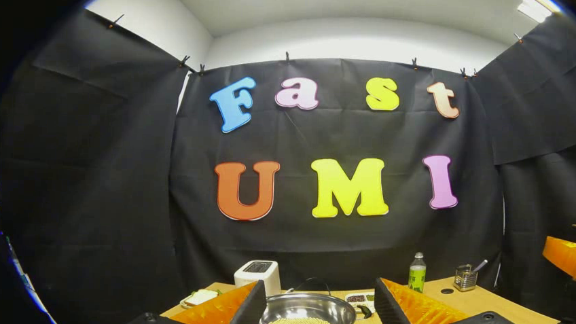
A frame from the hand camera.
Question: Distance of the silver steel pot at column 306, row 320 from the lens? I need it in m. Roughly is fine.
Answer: 0.42

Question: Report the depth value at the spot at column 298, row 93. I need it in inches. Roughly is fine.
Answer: 44

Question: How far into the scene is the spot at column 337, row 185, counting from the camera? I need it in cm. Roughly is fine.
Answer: 95

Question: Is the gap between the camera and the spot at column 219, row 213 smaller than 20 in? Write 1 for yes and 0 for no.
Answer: 0

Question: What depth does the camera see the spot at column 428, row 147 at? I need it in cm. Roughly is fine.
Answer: 89

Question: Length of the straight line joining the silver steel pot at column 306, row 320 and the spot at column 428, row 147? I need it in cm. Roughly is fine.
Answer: 97

